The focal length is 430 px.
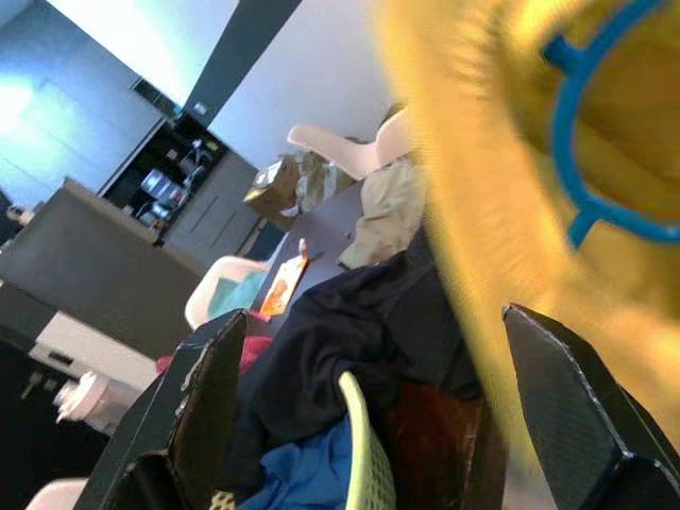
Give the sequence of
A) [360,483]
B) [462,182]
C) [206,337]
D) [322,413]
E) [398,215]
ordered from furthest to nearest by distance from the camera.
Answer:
[398,215] → [322,413] → [360,483] → [462,182] → [206,337]

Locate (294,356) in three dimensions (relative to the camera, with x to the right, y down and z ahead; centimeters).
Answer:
(-5.0, 10.4, 43.6)

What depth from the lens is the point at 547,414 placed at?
88 mm

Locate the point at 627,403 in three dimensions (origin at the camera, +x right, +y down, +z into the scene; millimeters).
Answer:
(48, 25, 72)

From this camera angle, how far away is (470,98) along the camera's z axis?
0.359 feet

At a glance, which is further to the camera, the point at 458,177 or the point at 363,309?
the point at 363,309

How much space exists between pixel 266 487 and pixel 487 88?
0.477 meters

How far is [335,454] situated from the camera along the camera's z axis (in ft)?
1.289

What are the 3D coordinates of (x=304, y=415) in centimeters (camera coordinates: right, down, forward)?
(-3.9, 16.1, 42.8)

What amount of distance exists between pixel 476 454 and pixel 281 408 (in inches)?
7.62

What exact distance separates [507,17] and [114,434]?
11.8cm

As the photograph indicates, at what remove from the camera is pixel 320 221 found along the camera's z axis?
996 mm

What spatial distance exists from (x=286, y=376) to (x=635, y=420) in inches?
15.60

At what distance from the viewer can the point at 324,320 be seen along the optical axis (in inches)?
17.22

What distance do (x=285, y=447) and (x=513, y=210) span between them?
0.414 meters

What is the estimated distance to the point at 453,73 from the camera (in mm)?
109

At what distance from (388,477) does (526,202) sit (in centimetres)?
33.1

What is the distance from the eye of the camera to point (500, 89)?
109 mm

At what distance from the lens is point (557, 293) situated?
0.389 feet

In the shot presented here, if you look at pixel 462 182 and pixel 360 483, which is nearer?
pixel 462 182

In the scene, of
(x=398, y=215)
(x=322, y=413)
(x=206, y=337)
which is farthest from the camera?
(x=398, y=215)

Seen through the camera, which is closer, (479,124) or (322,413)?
(479,124)

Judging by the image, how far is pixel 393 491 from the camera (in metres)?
0.370
